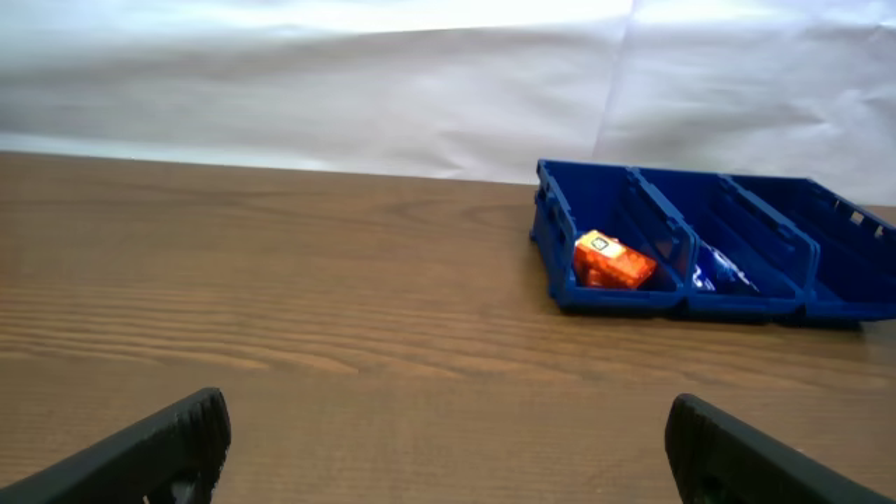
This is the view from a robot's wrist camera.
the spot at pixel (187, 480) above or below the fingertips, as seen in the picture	below
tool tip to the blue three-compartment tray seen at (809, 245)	15.6 inches
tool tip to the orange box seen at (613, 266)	12.6 inches
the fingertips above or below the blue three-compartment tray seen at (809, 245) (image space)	below
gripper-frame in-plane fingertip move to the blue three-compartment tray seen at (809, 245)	10.9 inches right, 3.1 inches down
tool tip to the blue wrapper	15.4 inches
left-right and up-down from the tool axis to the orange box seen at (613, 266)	5.1 inches right, 4.2 inches down
